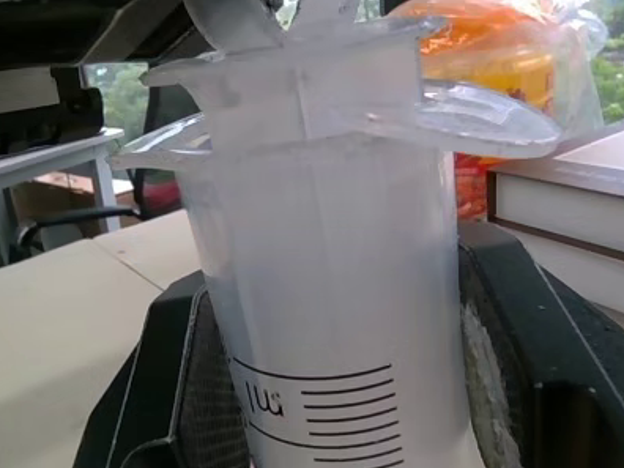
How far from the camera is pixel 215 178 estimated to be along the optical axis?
0.242 ft

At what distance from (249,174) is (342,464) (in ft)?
0.132

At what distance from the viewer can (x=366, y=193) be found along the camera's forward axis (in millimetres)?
71

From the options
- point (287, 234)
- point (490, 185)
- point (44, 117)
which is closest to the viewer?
point (287, 234)

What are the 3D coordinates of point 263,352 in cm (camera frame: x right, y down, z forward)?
(-0.6, 1.5, 7.9)

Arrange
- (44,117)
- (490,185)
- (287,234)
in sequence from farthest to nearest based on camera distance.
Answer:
(490,185)
(44,117)
(287,234)

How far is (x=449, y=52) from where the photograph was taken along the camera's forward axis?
17.09 inches

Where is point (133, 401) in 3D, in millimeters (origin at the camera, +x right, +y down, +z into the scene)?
(-19, 18, 66)

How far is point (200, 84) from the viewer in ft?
0.232

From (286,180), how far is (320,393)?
2.8 centimetres

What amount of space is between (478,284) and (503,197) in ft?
1.048

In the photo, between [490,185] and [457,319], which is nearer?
[457,319]

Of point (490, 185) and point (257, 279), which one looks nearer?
point (257, 279)

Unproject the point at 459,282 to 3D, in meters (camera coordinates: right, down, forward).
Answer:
(0.019, 0.006, 0.083)

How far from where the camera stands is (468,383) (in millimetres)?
86

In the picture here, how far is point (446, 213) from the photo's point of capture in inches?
3.10

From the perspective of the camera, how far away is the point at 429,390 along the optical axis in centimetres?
8.2

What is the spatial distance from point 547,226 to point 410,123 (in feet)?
1.043

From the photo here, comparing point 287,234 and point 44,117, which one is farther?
point 44,117

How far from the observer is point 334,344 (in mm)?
76

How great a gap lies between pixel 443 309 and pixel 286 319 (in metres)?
0.020

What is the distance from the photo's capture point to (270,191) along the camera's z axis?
71mm
